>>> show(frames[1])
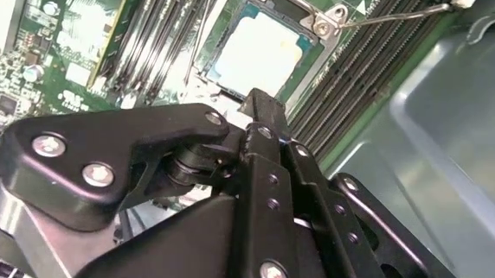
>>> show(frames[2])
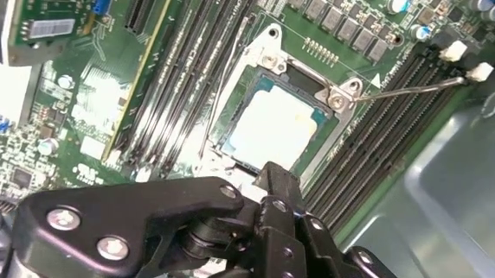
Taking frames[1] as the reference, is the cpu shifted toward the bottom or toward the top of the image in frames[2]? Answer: Toward the bottom.
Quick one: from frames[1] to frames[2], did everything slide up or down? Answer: Down.
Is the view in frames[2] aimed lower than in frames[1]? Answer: No.
